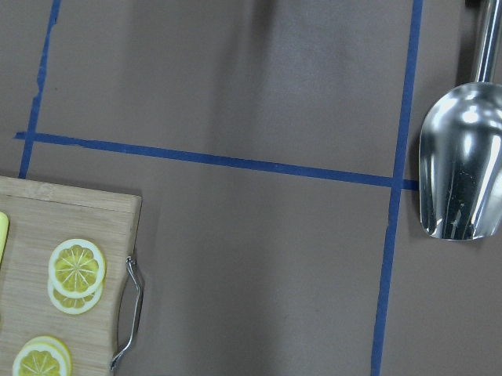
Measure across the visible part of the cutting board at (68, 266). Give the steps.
True size: about 16.5 cm
Endpoints: (68, 347), (70, 186)
Apparent size = sqrt((70 - 68)^2 + (347 - 186)^2) = 161 px
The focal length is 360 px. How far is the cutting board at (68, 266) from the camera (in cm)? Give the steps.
Depth = focal length * true size / apparent size = 360 * 16.5 / 161 = 36.9 cm
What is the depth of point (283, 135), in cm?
38.6
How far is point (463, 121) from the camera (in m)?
0.35
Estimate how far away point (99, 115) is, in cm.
40.4
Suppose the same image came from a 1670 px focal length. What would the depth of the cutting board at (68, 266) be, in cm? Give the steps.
Depth = focal length * true size / apparent size = 1670 * 16.5 / 161 = 171.1 cm
